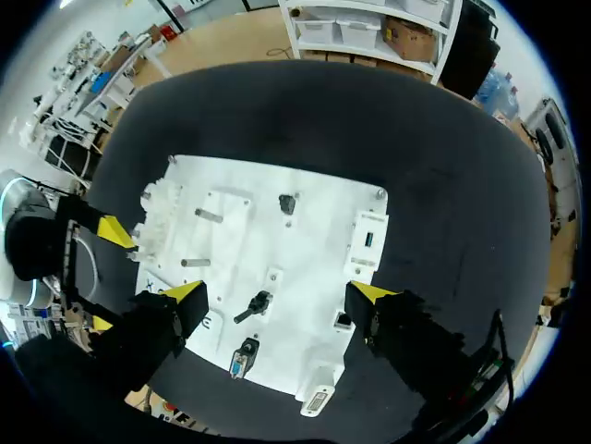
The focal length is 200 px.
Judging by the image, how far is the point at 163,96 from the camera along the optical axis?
1.051 feet

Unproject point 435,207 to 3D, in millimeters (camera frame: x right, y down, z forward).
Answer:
(165, -10, 169)

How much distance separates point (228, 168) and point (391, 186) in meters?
0.187

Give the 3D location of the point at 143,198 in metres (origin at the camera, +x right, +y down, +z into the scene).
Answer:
(-0.175, -0.023, 0.195)

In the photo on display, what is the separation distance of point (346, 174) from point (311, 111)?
99mm

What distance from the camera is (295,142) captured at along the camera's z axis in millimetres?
220

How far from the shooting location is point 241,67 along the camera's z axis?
0.281m

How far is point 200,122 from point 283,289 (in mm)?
270

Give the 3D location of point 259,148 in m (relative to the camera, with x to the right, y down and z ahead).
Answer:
(-0.031, -0.084, 0.229)

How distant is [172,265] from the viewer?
0.215m

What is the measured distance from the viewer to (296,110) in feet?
0.754

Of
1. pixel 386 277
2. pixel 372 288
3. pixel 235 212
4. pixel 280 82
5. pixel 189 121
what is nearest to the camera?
pixel 372 288

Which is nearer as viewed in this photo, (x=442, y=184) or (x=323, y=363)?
(x=323, y=363)

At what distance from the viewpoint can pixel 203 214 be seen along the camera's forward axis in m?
0.181

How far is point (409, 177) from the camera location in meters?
0.182

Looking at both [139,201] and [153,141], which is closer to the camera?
[139,201]

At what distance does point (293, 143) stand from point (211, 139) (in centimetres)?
12.0

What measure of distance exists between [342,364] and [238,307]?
0.391 ft

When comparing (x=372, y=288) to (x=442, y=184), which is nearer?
(x=372, y=288)

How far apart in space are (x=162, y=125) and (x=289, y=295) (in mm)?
367

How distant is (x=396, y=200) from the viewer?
7.16 inches

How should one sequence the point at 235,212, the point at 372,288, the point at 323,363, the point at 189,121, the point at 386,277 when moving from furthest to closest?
the point at 189,121 → the point at 235,212 → the point at 386,277 → the point at 323,363 → the point at 372,288

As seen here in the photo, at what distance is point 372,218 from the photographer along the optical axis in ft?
0.520
